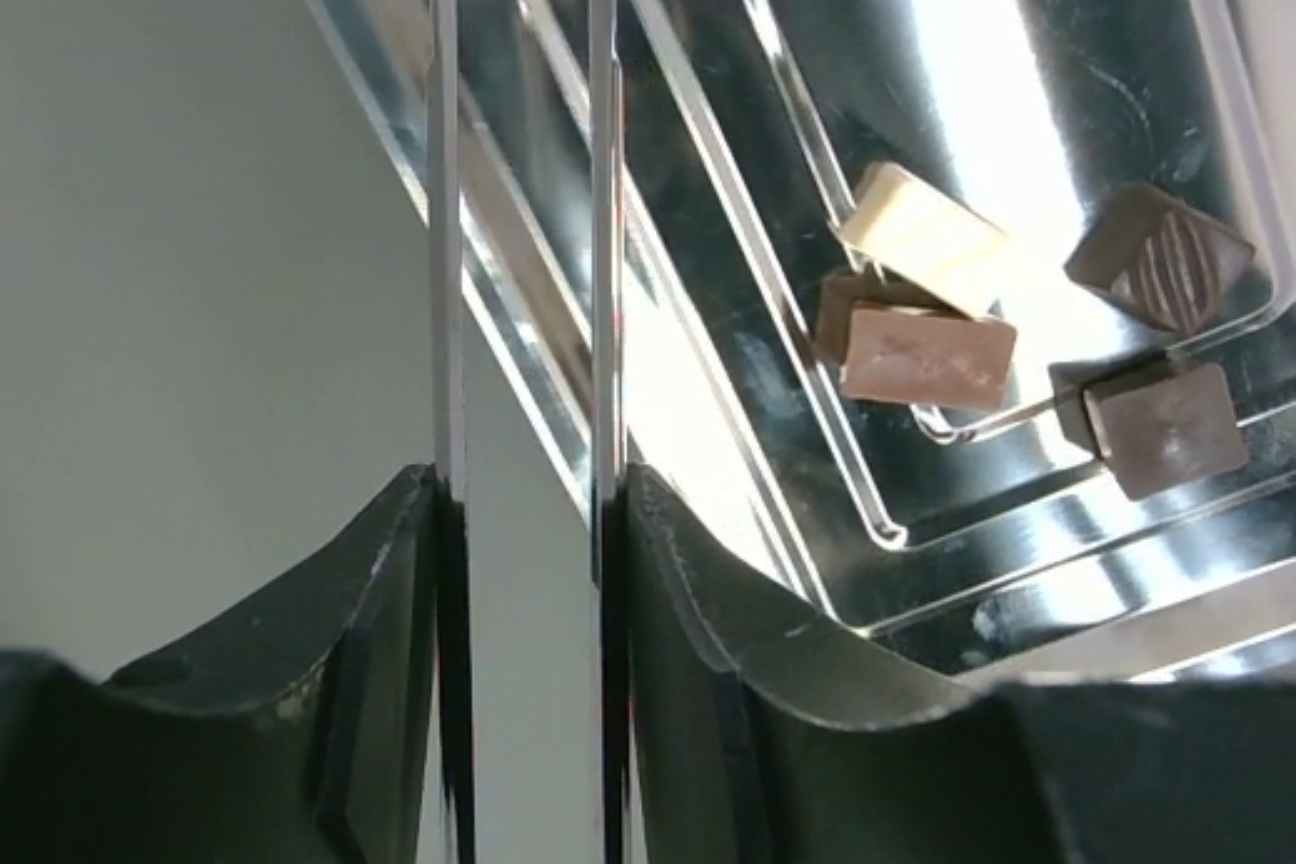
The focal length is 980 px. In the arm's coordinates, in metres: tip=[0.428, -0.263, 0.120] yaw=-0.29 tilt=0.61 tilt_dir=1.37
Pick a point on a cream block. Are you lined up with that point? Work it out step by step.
Cream block: pixel (907, 225)
Going straight down, the gripper lands at: (559, 342)
Gap right in the picture: about 0.076 m
Gap up in the picture: about 0.031 m
Picture right, in the arm's axes = (cos(yaw), sin(yaw)) = (cos(-0.29), sin(-0.29)) = (0.958, -0.286)
Picture up, in the arm's axes = (-sin(yaw), cos(yaw)) = (0.286, 0.958)
Move = gap right * picture right + gap up * picture up = 0.076 * (0.958, -0.286) + 0.031 * (0.286, 0.958) = (0.082, 0.008) m
Goal = tip + move = (0.428, -0.263) + (0.082, 0.008) = (0.510, -0.255) m
Distance to move = sqrt(0.082^2 + 0.008^2) = 0.082 m
Lined up (within 0.02 m)? 0.082 >= 0.02, so no
